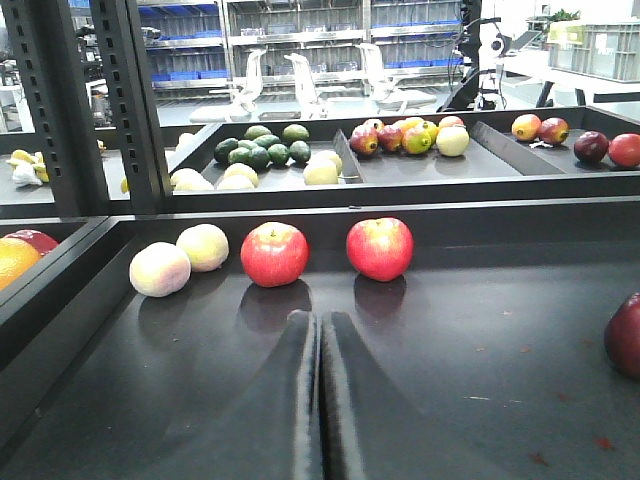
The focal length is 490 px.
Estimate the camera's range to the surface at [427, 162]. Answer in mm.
~1289 mm.

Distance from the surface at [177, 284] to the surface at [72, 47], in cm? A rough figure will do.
~44 cm.

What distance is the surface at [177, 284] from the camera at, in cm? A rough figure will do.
~71 cm.

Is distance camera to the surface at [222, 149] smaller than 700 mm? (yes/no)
No.

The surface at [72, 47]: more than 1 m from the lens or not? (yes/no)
No.

